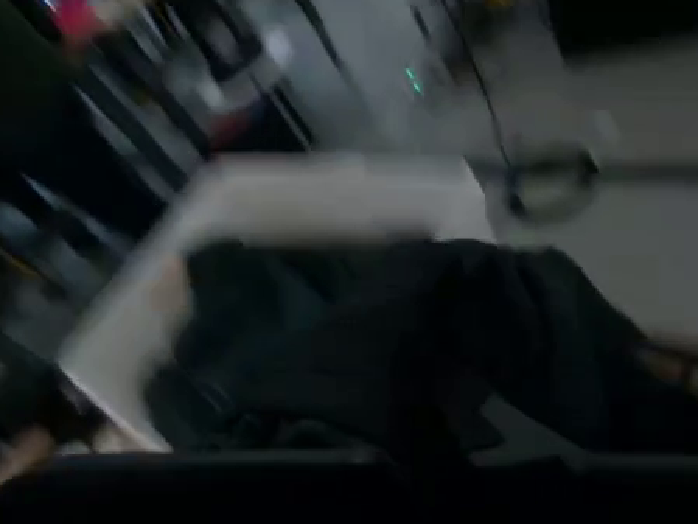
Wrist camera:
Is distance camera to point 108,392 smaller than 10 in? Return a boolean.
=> False
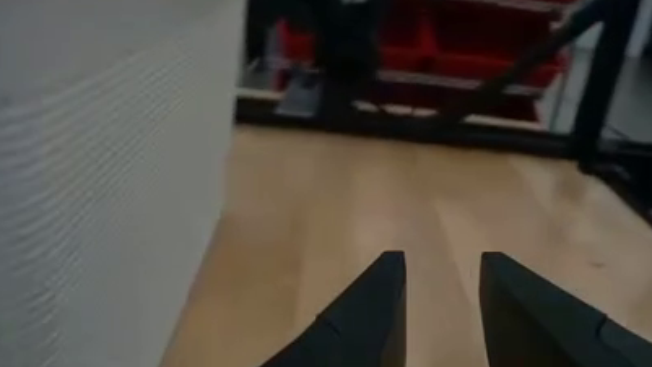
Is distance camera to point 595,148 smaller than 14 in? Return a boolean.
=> False
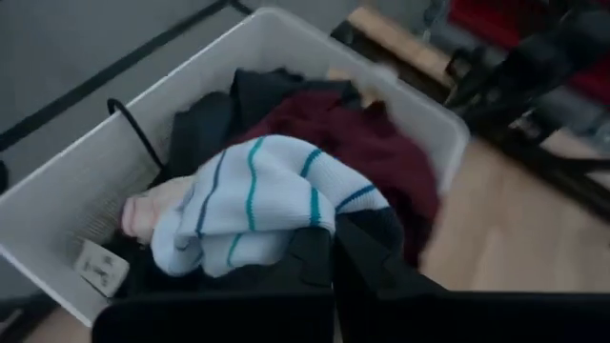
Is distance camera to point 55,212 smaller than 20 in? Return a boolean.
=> True
